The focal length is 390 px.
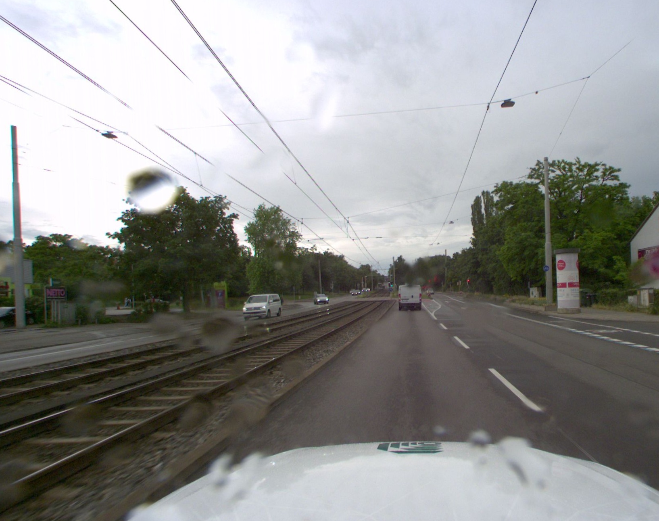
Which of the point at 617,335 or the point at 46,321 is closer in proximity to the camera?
the point at 617,335

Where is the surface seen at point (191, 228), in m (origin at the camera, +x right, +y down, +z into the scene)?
(-11.20, -2.54, 36.46)

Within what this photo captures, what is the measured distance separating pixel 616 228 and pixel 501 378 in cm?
3760

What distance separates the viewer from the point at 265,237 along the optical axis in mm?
67452

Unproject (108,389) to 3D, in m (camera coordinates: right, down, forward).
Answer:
(-3.99, 2.41, 8.03)

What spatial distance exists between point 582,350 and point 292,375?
7.51 m

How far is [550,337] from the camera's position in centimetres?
1223

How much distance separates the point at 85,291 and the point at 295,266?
34404mm

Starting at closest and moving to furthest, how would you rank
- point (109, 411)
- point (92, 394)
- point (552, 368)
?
point (109, 411) → point (552, 368) → point (92, 394)

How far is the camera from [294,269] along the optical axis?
67.5 m

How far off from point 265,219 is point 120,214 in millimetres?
31048

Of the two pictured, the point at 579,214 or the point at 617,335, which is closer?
the point at 617,335

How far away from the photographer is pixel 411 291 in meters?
33.0

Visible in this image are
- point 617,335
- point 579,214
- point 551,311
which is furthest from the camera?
point 579,214

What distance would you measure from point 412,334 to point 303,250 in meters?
54.8

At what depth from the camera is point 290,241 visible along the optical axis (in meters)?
69.0

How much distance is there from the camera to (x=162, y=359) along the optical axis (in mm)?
11201

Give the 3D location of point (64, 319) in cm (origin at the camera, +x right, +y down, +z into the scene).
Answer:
(-1837, 436, 3189)

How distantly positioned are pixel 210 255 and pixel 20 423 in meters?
31.7

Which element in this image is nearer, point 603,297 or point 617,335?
point 617,335

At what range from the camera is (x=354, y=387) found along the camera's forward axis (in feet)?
22.1

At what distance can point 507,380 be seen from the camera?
641 centimetres

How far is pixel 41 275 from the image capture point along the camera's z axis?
261ft
